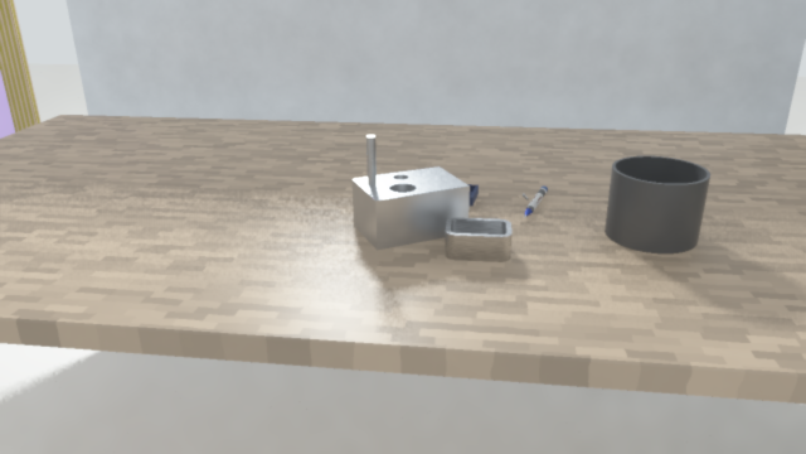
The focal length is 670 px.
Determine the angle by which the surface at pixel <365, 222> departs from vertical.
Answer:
0°.
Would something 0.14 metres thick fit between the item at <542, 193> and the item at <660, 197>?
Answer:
No.
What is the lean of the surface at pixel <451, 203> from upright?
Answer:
0°.
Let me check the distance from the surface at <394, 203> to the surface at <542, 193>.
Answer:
0.25 metres.
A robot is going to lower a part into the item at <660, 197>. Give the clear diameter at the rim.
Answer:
0.10 metres.
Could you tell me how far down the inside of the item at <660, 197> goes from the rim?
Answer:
0.08 metres.
